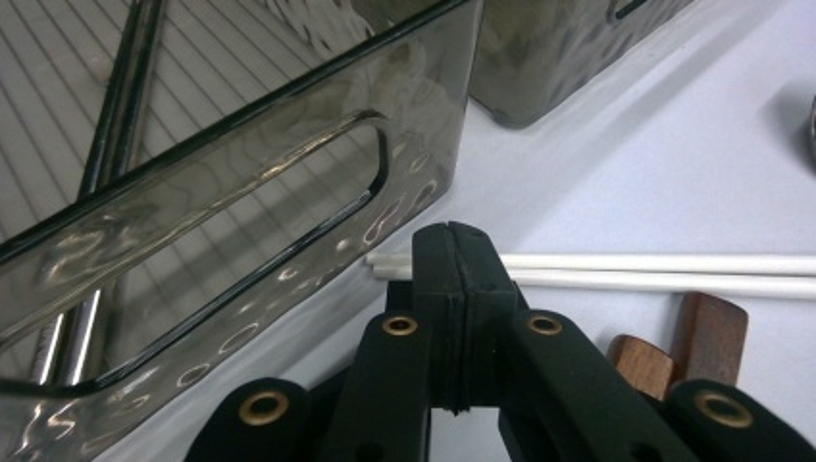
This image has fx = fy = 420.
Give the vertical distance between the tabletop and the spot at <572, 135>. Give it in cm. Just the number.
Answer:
0.0
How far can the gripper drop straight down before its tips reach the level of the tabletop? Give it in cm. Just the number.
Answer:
2.5
